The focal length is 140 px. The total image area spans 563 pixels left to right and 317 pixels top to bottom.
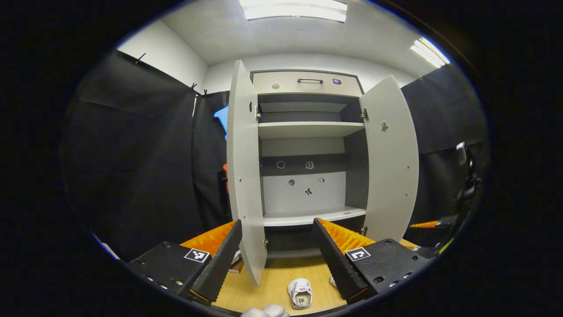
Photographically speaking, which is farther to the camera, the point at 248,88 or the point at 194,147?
the point at 194,147

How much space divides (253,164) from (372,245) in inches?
15.36

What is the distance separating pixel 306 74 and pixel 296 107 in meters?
0.219

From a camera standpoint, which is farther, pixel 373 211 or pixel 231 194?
pixel 373 211

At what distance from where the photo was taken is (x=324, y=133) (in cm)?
69.1

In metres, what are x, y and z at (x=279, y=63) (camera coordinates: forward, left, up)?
(1.455, 0.016, 1.439)

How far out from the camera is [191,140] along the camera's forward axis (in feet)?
3.104

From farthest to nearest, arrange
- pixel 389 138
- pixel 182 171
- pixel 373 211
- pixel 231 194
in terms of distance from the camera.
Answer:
pixel 182 171, pixel 373 211, pixel 389 138, pixel 231 194

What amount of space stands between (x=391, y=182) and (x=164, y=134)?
3.965 feet

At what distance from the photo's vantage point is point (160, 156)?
63.1 cm

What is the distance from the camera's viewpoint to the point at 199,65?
1241mm

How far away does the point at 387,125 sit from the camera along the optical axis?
1.263 ft

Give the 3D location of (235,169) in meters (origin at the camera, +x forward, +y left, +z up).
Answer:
(0.263, 0.088, -0.023)

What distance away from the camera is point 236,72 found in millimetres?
282

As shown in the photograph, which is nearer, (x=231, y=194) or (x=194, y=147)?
(x=231, y=194)

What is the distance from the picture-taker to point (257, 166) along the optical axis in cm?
46.9

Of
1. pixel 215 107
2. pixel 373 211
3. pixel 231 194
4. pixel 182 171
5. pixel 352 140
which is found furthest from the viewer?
pixel 215 107

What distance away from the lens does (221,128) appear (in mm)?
1005

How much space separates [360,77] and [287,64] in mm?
1043

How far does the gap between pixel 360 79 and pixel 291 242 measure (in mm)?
2187

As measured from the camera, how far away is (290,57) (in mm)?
1456

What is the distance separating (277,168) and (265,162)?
0.078 metres

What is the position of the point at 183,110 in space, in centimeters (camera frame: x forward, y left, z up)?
(82.4, 75.2, 42.3)
